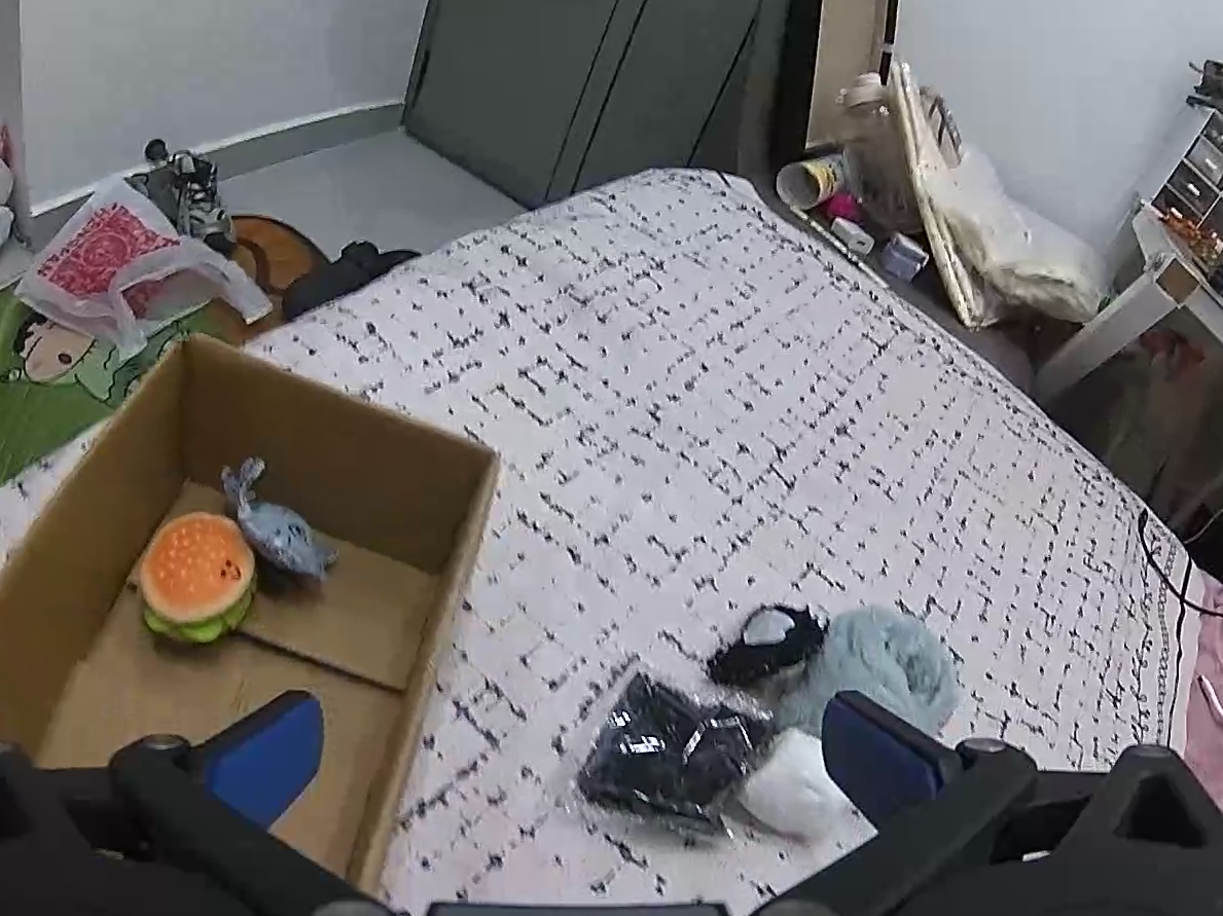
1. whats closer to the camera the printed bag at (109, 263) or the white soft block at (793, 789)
I'd say the white soft block.
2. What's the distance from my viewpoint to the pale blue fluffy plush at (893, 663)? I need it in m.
Approximately 0.338 m.
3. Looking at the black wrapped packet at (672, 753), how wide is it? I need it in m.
Approximately 0.068 m.
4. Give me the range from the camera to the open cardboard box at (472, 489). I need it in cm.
It's 32.2 cm away.
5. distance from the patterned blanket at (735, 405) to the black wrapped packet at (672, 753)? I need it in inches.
Around 10.5 in, point to point.
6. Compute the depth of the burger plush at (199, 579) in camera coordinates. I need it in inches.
Its depth is about 11.4 in.
